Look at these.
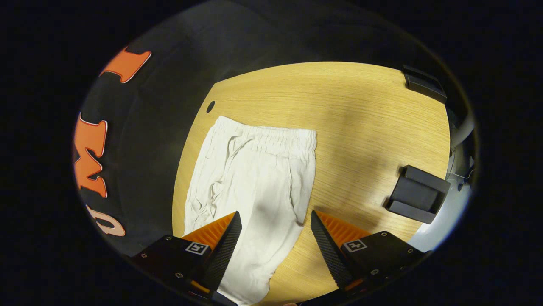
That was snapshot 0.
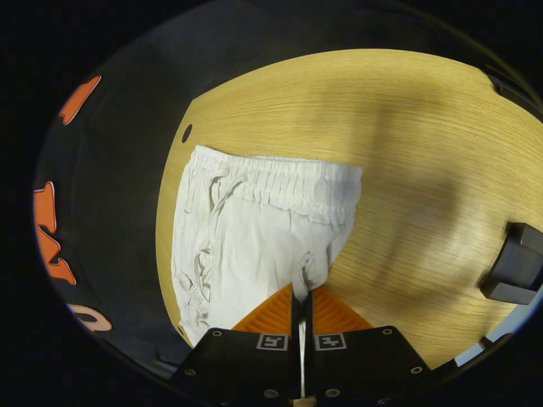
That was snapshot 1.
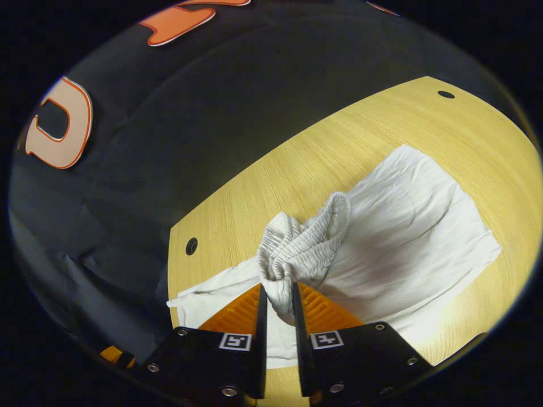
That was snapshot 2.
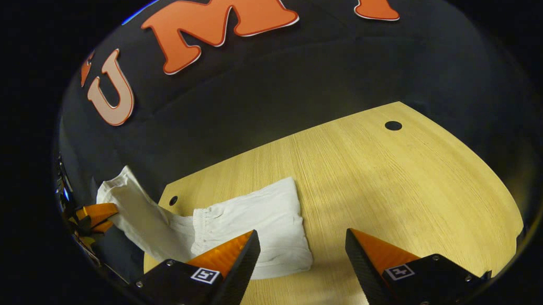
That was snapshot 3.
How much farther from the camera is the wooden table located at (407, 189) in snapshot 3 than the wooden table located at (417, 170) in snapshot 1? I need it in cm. 15.7 centimetres
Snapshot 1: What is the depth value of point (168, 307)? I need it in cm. 51.7 centimetres
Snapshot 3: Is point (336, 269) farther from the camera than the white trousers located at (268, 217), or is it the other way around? the white trousers located at (268, 217)
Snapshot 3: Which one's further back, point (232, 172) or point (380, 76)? point (232, 172)
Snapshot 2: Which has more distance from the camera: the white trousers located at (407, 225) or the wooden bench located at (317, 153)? the wooden bench
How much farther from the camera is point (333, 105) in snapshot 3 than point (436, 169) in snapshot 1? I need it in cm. 42.7 centimetres
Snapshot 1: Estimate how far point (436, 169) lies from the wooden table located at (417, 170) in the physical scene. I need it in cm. 1.6 centimetres
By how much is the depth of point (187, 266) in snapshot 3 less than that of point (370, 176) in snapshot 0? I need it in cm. 5.7 centimetres
